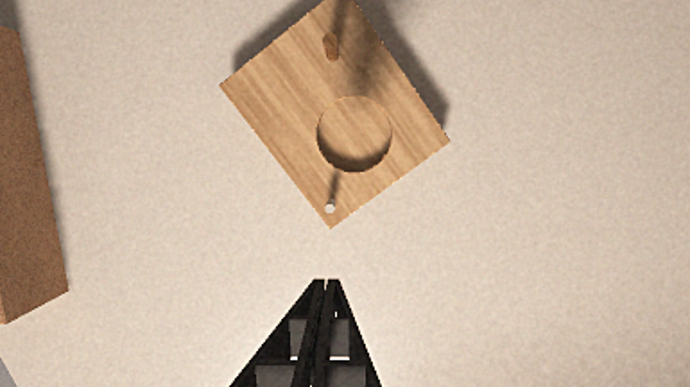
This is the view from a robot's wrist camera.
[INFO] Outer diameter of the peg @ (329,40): 6 mm
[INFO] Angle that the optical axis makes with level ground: 82 deg
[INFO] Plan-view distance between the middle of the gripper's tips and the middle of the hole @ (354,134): 51 mm
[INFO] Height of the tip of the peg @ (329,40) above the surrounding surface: 24 mm
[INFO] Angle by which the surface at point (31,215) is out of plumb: 0 deg
